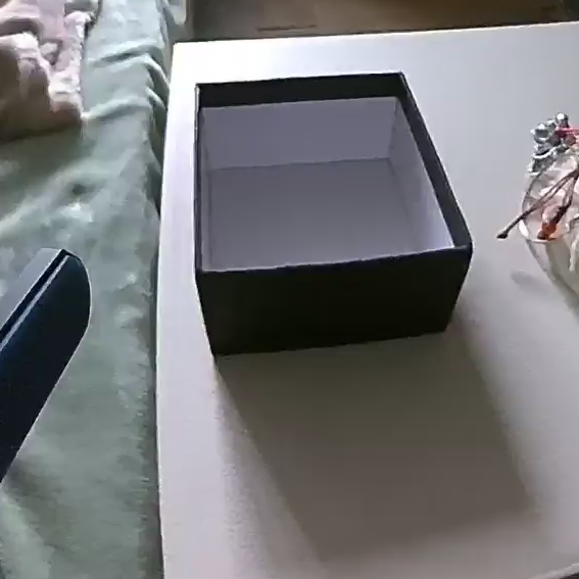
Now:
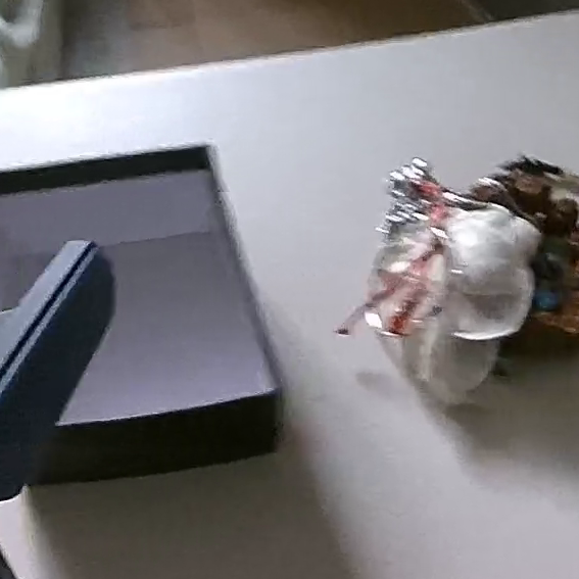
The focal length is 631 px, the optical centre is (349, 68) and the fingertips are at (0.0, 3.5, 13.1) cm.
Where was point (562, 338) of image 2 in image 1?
out of view
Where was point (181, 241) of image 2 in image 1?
[358, 163]
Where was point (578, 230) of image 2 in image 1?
out of view
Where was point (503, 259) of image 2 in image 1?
out of view
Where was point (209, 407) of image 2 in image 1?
[412, 257]
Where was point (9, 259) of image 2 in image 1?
[206, 172]
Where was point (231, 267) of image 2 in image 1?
[421, 164]
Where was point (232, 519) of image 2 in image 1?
[403, 386]
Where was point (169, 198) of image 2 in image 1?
[359, 119]
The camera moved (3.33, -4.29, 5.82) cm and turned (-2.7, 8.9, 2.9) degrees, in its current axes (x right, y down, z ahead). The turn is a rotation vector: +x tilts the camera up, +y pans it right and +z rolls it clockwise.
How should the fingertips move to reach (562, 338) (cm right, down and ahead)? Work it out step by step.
In image 1: out of view, so can't triangulate
Depth ≈ 23.4 cm
Right of the camera ≈ 8.8 cm
Down from the camera ≈ 11.2 cm
From the fingertips = (right, down, depth) - fingertips = (8.8, 11.2, 23.4) - (0.0, 3.5, 13.1) = (8.8, 7.7, 10.3) cm
Is that point where the fingertips would close? no
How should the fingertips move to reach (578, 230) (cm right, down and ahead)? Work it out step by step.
In image 1: out of view, so can't triangulate
Depth ≈ 28.1 cm
Right of the camera ≈ 11.0 cm
Down from the camera ≈ 7.7 cm
From the fingertips = (right, down, depth) - fingertips = (11.0, 7.7, 28.1) - (0.0, 3.5, 13.1) = (11.0, 4.2, 15.0) cm
Is that point where the fingertips would close? no
